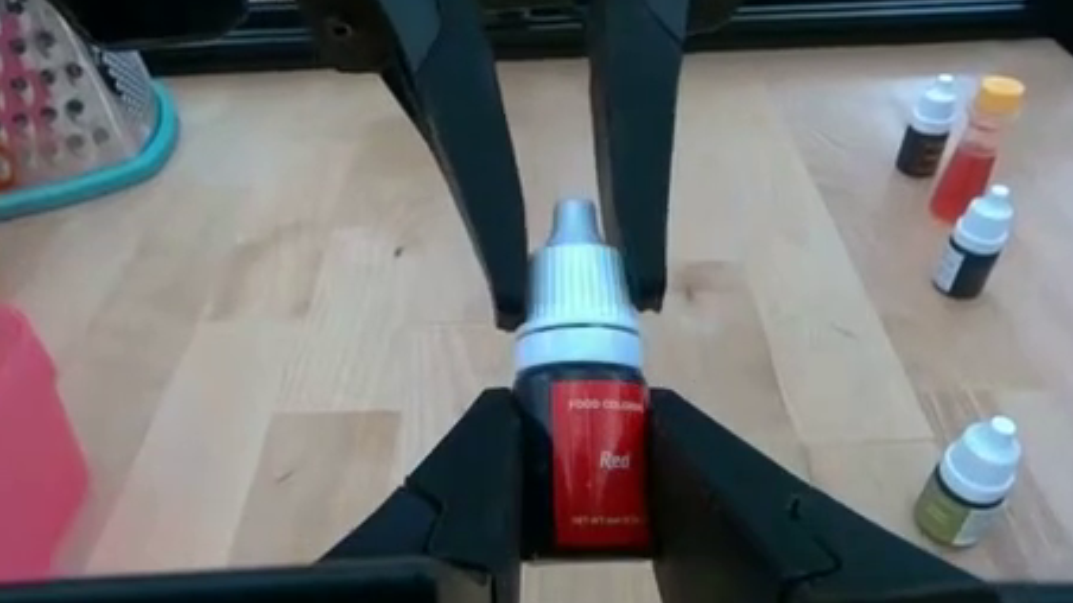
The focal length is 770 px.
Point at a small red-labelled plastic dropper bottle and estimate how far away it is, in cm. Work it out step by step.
Position in the image: (998, 100)
Edge pixels: (947, 219), (1009, 78)
Size in pixels = √((1009 - 947)² + (219 - 78)²) = 154 px
Physical size ≈ 6.4 cm
Depth = focal length · physical size / size in pixels = 770 · 6.4 / 154 = 32.0 cm
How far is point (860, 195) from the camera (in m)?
0.36
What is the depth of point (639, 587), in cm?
22.5
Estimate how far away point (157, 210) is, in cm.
38.7
